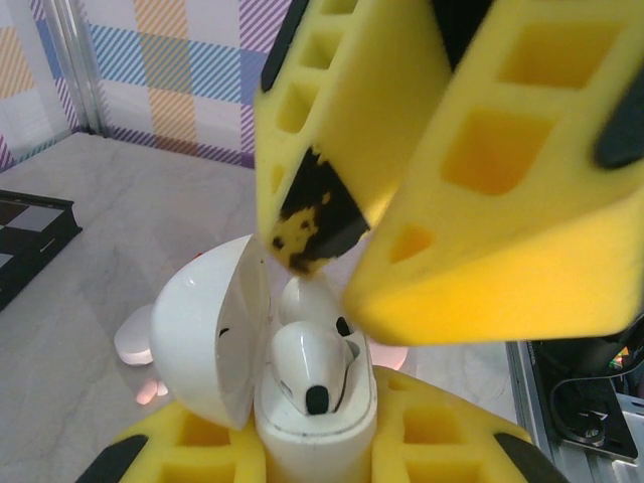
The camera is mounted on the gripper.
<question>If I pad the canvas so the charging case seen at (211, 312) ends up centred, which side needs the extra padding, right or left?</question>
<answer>Left</answer>
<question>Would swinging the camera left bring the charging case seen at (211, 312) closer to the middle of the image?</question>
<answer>Yes</answer>
